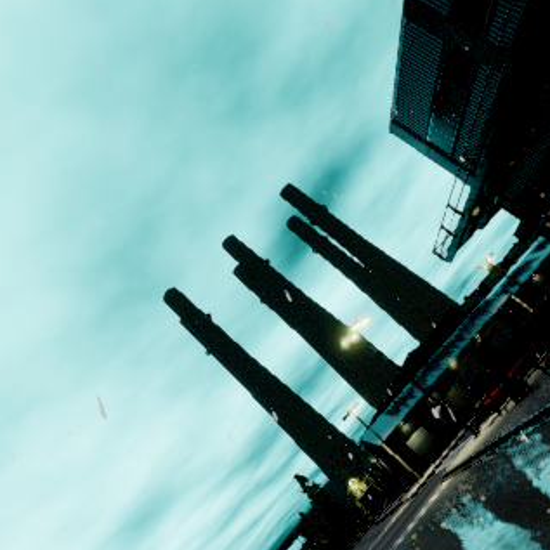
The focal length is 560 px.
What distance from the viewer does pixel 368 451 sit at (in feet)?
231

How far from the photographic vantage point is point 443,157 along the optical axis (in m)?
30.5

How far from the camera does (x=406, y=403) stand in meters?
62.5

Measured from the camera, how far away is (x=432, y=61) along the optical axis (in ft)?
86.6

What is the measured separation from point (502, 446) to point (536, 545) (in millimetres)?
13198

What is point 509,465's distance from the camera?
54.9 feet

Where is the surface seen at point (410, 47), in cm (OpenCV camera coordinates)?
(681, -1116, 2693)

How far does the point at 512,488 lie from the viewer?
1378 centimetres

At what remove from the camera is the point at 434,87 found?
2755 cm

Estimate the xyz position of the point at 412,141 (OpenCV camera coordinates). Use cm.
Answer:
(814, -777, 3171)

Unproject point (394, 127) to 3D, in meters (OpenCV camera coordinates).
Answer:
(7.21, -8.65, 32.09)

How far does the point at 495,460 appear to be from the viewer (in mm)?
20340

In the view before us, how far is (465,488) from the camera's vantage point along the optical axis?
22.0 metres
